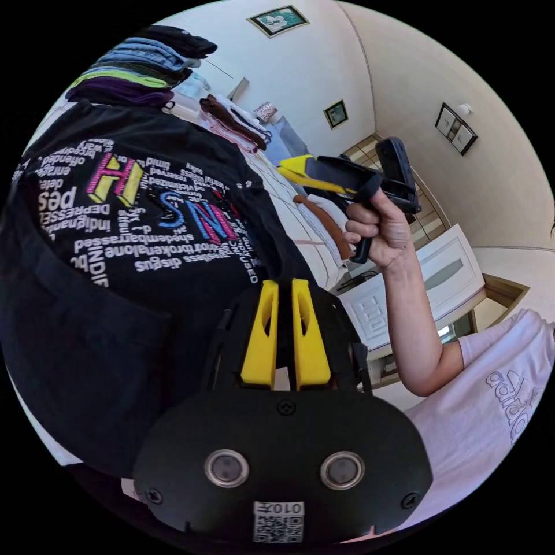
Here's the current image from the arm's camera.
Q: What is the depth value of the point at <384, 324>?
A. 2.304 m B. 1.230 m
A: A
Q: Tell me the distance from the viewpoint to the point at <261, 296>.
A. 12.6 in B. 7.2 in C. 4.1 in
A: C
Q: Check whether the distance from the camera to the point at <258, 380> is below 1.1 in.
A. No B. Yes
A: A
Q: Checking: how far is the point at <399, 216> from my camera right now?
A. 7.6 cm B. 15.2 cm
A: B
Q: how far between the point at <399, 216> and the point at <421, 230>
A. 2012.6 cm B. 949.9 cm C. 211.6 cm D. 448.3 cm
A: D
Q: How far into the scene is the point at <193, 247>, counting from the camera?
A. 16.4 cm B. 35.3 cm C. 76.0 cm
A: A
